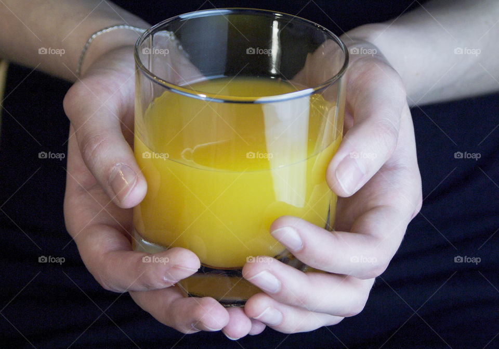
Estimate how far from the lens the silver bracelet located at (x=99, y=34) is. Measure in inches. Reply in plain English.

Estimated at 14.6 inches.

